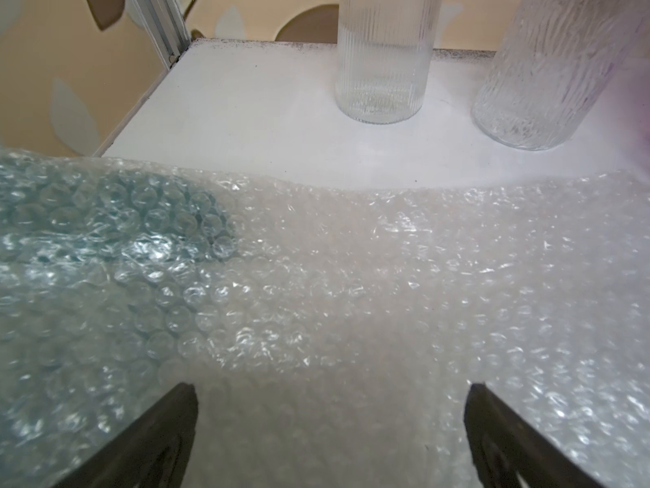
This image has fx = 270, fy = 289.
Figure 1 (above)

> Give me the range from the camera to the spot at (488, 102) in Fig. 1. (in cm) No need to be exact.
24 cm
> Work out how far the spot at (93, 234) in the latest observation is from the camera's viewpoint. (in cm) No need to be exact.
12 cm
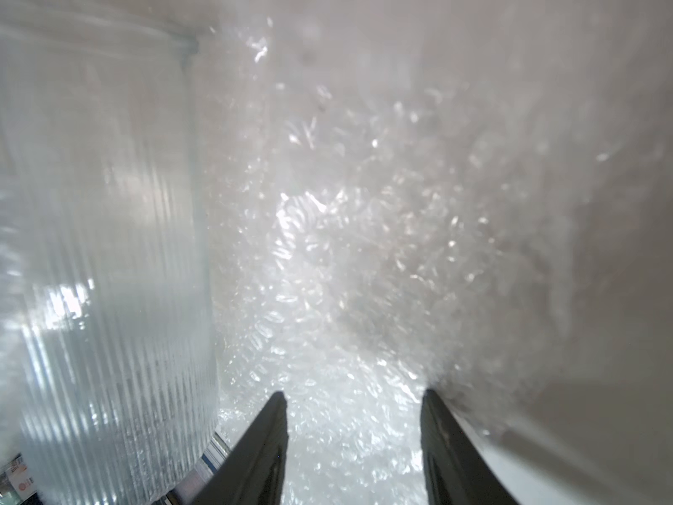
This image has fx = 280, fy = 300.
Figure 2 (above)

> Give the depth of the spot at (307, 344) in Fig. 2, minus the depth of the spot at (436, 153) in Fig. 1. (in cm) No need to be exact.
-12 cm
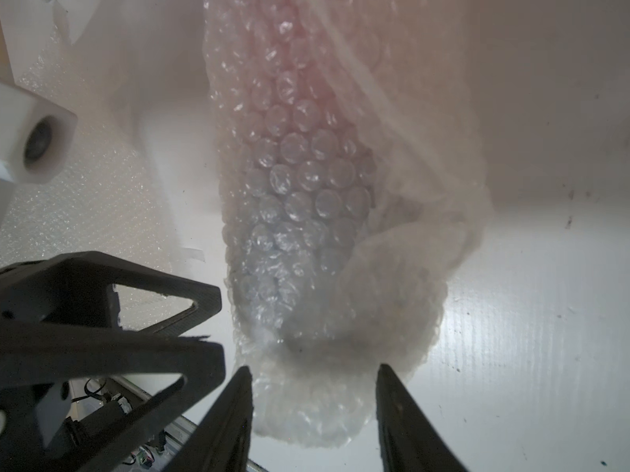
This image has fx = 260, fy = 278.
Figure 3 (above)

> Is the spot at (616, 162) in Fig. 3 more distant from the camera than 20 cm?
no
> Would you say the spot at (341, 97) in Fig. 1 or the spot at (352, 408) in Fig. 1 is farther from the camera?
the spot at (341, 97) in Fig. 1
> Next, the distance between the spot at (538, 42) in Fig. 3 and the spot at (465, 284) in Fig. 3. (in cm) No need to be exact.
12 cm
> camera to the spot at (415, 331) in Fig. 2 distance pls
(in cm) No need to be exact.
9 cm
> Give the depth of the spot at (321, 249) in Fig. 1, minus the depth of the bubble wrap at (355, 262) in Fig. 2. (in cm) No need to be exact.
8 cm
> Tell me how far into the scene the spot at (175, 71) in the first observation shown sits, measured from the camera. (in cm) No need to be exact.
33 cm
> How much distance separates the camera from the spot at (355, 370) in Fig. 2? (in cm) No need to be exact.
11 cm
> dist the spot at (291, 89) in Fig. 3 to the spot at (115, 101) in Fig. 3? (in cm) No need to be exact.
32 cm
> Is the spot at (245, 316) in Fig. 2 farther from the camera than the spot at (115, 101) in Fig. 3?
no
